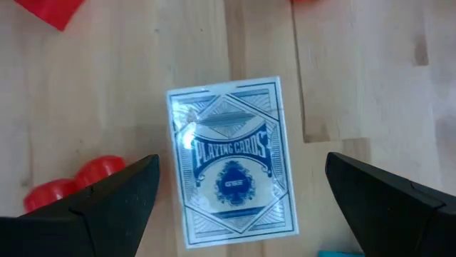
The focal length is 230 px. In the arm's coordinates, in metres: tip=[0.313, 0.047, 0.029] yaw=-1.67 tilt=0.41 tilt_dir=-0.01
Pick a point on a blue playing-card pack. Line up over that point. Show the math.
Blue playing-card pack: pixel (226, 118)
Spot straight below the gripper: (247, 161)
Gap right in the picture ≈ -0.012 m
Gap up in the picture ≈ 0.024 m
Picture right, in the arm's axes = (cos(yaw), sin(yaw)) = (cos(-1.67), sin(-1.67)) = (-0.099, -0.995)
Picture up, in the arm's axes = (-sin(yaw), cos(yaw)) = (0.995, -0.099)
Move = gap right * picture right + gap up * picture up = -0.012 * (-0.099, -0.995) + 0.024 * (0.995, -0.099) = (0.025, 0.010) m
New position = tip + move = (0.313, 0.047) + (0.025, 0.010) = (0.338, 0.057) m
Length of the move = sqrt(0.025^2 + 0.010^2) = 0.027 m
Lined up to begin with (within 0.02 m)? 0.027 >= 0.02, so no
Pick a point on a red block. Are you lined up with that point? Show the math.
Red block: pixel (54, 17)
Spot straight below the gripper: (247, 161)
Gap right in the picture ≈ -0.116 m
Gap up in the picture ≈ 0.085 m
Picture right, in the arm's axes = (cos(yaw), sin(yaw)) = (cos(-1.67), sin(-1.67)) = (-0.099, -0.995)
Picture up, in the arm's axes = (-sin(yaw), cos(yaw)) = (0.995, -0.099)
Move = gap right * picture right + gap up * picture up = -0.116 * (-0.099, -0.995) + 0.085 * (0.995, -0.099) = (0.096, 0.107) m
New position = tip + move = (0.313, 0.047) + (0.096, 0.107) = (0.409, 0.154) m
Length of the move = sqrt(0.096^2 + 0.107^2) = 0.144 m
Lined up (within 0.02 m)? 0.144 >= 0.02, so no
